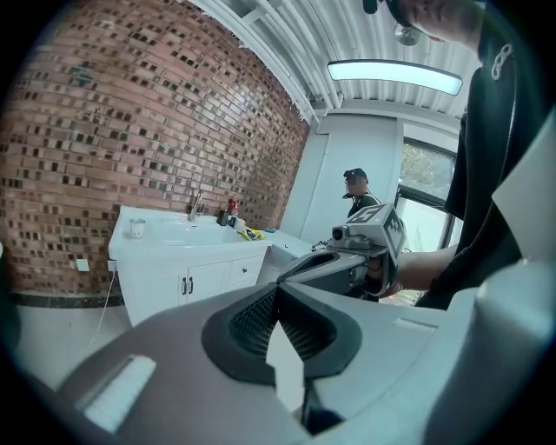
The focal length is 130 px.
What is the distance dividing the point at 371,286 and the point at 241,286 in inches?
42.36

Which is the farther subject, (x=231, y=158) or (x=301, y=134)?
(x=301, y=134)

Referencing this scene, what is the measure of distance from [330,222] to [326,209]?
0.19 meters

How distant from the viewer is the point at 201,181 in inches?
36.89

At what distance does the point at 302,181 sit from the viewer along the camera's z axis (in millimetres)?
1966

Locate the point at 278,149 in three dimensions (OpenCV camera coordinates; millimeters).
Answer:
(-2, -878, 1527)

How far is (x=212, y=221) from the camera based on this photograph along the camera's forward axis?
1.09 meters

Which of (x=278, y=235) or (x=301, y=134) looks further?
(x=301, y=134)

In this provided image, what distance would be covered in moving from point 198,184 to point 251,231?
57.5cm

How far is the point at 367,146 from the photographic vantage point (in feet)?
4.86

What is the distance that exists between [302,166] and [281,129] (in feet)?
2.25

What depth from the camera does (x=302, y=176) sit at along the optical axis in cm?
197.0

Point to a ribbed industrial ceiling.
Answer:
(287, 43)

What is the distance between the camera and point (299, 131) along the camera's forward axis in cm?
173.9

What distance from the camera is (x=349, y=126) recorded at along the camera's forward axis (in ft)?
5.25

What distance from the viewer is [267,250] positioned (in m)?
1.21

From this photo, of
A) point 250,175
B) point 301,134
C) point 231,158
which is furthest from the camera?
point 301,134

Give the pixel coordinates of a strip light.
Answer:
(394, 75)

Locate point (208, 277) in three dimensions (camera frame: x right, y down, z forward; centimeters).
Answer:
(-43.2, 35.3, 71.1)
